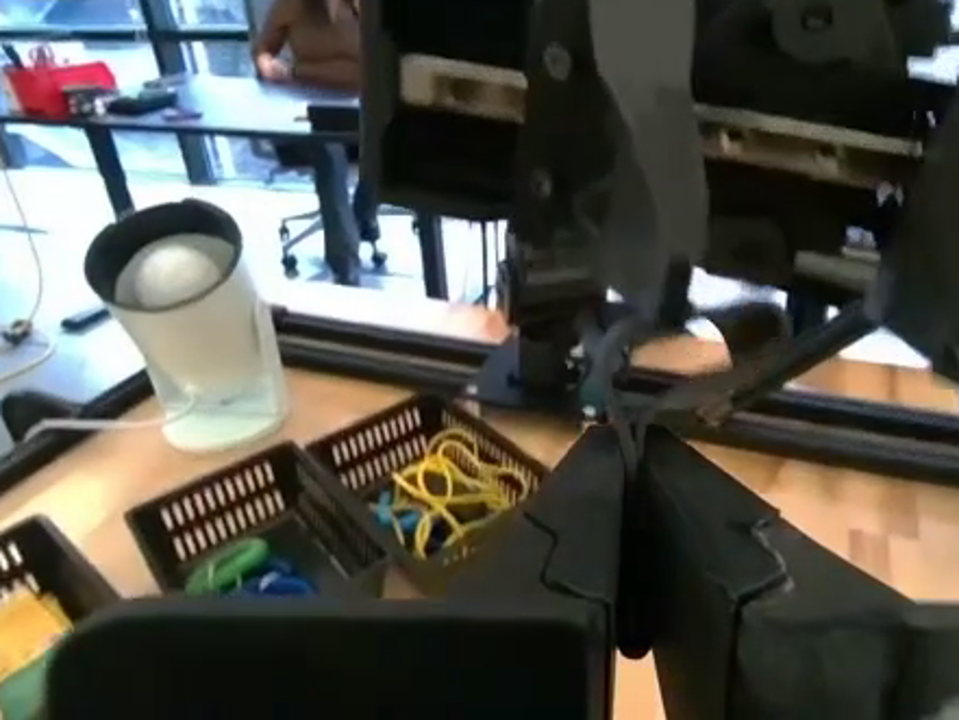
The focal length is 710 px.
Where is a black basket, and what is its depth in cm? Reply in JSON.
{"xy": [272, 499], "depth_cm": 50.6}
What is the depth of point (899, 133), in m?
0.15
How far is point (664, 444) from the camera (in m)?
0.10
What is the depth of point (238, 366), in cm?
58.4
